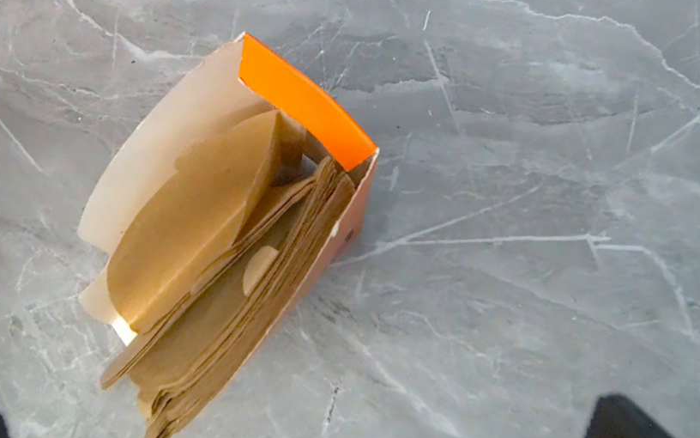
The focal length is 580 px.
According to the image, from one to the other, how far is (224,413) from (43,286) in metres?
0.104

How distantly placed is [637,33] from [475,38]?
0.079 metres

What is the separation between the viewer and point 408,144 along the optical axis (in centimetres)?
28.1

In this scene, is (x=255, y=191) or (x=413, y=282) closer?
(x=255, y=191)

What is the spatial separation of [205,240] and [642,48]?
0.752 feet

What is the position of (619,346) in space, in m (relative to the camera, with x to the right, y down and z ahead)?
(0.107, 0.044, 0.257)

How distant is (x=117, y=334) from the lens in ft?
0.875

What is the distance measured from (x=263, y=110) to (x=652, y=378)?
0.185 metres

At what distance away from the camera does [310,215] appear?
0.175 meters

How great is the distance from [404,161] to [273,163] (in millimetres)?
109

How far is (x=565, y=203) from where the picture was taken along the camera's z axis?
0.271 meters

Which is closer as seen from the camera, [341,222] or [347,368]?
[341,222]

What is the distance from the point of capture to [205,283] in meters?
0.190

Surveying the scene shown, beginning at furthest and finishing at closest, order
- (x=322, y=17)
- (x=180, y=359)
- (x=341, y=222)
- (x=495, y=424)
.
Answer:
(x=322, y=17) > (x=495, y=424) > (x=180, y=359) > (x=341, y=222)

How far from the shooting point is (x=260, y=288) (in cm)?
18.0

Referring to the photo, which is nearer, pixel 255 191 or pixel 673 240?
pixel 255 191

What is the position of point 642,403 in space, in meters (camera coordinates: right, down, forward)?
(0.111, 0.063, 0.251)

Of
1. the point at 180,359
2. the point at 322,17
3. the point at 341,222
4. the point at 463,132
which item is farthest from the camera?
the point at 322,17

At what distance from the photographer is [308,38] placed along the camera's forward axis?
0.299m

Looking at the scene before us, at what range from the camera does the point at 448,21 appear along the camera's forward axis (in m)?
0.296

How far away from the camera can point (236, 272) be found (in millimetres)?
186

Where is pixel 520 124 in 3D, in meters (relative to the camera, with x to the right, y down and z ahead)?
(0.080, -0.044, 0.280)
